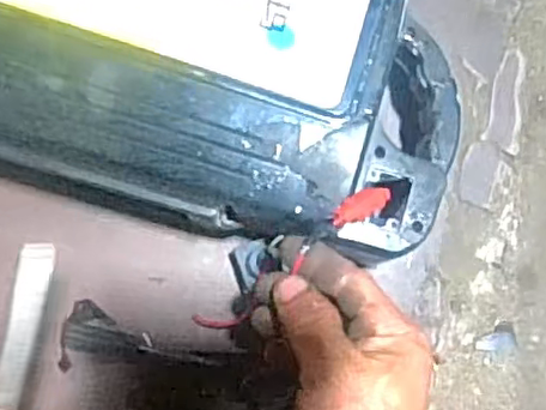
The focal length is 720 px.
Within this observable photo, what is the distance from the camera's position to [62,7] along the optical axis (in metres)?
0.40

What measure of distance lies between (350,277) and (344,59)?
0.430 ft

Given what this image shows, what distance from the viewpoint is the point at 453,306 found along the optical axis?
50.6 cm

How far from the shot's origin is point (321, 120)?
1.307ft

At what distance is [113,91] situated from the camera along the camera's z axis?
0.39 m

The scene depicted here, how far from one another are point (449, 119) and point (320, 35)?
9.8 centimetres

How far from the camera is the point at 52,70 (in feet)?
1.29

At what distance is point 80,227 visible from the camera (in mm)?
479

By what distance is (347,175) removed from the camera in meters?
0.40

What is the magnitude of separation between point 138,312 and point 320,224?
0.15 metres

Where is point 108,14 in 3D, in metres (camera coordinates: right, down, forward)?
(-0.084, -0.099, 0.400)

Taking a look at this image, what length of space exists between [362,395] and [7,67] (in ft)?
0.81

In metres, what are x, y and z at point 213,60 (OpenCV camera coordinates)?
(-0.030, -0.077, 0.401)

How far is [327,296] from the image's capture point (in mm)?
346

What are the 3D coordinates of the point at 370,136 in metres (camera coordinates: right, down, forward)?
(0.056, -0.039, 0.404)

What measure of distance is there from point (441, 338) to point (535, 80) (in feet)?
0.67

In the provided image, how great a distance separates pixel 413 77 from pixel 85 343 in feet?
0.88

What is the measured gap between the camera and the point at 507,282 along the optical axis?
1.675 ft
